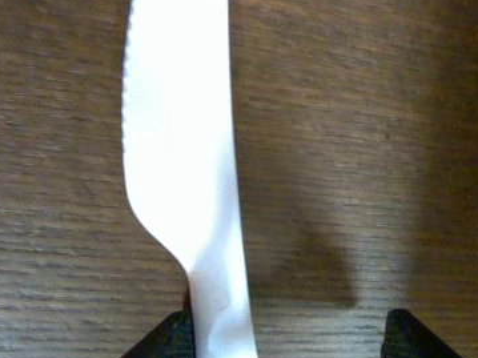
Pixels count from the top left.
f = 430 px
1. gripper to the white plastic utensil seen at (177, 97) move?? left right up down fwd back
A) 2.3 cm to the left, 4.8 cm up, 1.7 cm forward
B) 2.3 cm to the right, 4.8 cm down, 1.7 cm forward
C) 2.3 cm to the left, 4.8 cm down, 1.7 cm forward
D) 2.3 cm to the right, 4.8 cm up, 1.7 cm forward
A
